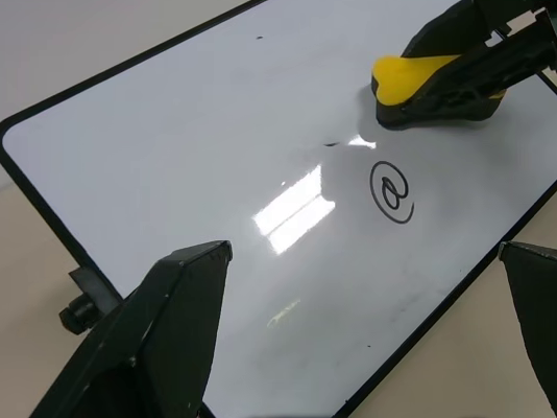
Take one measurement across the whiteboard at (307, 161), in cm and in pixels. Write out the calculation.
Real size ~ 19.4 cm
Endpoints: (194, 31), (438, 313)
Size in pixels = sqrt((438 - 194)**2 + (313 - 31)**2) = 373 px
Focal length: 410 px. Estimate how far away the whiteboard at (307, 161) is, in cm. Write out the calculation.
Depth = focal length * real size / size in pixels = 410 * 19.4 / 373 = 21.3 cm
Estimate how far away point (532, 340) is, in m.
0.09
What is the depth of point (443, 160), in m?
0.23
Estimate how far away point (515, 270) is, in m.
0.10
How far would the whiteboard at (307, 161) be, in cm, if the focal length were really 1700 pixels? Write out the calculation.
Depth = focal length * real size / size in pixels = 1700 * 19.4 / 373 = 88.4 cm
